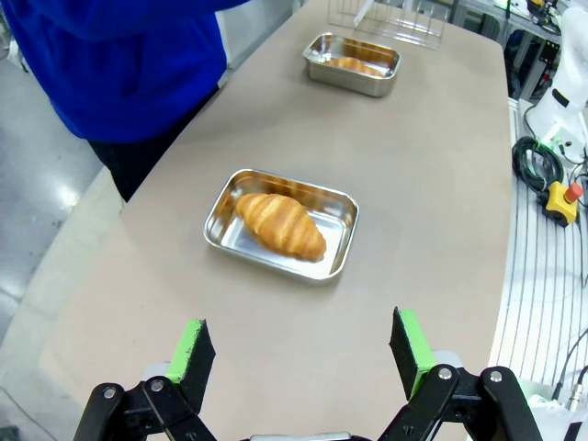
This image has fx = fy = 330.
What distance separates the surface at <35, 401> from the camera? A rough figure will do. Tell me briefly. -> The surface at <35, 401> lies at roughly 42 in from the camera.
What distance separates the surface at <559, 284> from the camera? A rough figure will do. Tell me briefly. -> The surface at <559, 284> lies at roughly 22 in from the camera.
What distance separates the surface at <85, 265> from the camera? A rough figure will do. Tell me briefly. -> The surface at <85, 265> lies at roughly 56 in from the camera.
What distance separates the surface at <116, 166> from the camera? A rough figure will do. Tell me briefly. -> The surface at <116, 166> lies at roughly 24 in from the camera.
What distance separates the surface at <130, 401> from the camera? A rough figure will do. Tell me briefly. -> The surface at <130, 401> lies at roughly 3 in from the camera.
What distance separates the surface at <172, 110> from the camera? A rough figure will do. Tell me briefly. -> The surface at <172, 110> lies at roughly 21 in from the camera.
